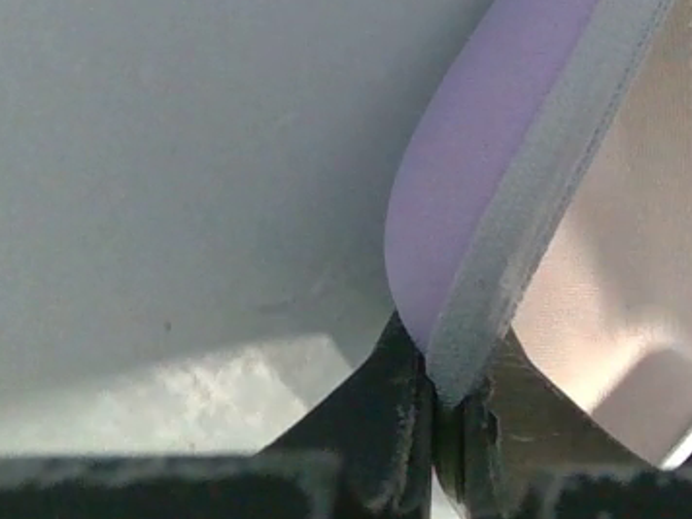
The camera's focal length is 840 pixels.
Looking through the camera, point x=16, y=249 is about 4.0 inches away.
Of point x=659, y=418 and point x=393, y=61, the one sitting further away is point x=659, y=418.
Relative to the camera, point x=195, y=129 sits at a depth of 4.2 inches.
